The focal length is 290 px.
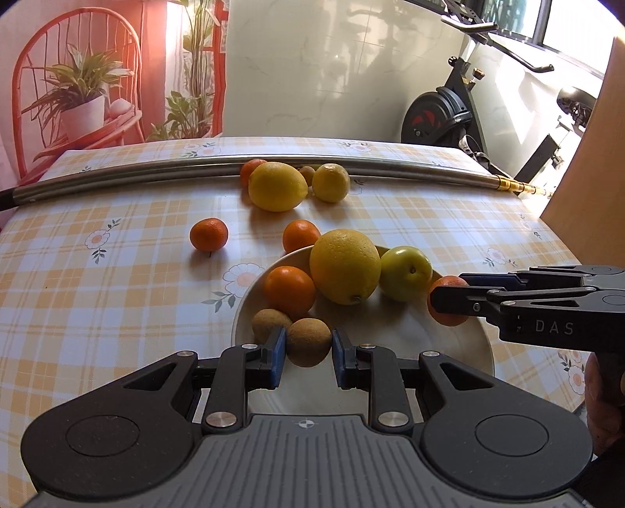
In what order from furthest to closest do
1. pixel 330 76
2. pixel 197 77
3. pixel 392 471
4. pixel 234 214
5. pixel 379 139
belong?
1. pixel 379 139
2. pixel 330 76
3. pixel 197 77
4. pixel 234 214
5. pixel 392 471

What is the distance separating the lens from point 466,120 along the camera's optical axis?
0.973 meters

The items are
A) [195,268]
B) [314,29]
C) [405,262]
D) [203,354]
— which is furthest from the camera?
[314,29]

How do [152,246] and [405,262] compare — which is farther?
[152,246]

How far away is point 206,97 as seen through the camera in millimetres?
942

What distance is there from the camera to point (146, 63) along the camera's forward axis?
0.590m

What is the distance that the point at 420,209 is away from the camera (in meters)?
0.373

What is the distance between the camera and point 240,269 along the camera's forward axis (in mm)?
256

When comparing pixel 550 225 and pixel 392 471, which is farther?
pixel 550 225

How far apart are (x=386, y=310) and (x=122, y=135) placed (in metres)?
0.799

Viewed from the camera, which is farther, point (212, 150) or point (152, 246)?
point (212, 150)

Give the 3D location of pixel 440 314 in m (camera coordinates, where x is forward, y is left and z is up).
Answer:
(0.181, -0.090, -0.034)

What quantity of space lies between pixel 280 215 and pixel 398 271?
0.496ft

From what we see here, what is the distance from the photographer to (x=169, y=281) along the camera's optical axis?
0.767ft

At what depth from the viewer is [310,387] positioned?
184 mm

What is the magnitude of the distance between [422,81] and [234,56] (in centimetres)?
102.0

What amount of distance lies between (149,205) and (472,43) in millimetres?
1328

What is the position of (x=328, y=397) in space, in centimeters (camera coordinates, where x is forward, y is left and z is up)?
(18.1, -1.4, -8.8)

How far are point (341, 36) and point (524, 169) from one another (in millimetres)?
1020

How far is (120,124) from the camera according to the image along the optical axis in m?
0.604

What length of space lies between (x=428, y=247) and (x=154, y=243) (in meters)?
0.296

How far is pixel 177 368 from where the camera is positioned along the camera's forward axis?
81mm

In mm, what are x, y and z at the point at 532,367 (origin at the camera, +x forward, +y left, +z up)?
(210, -221, -101)
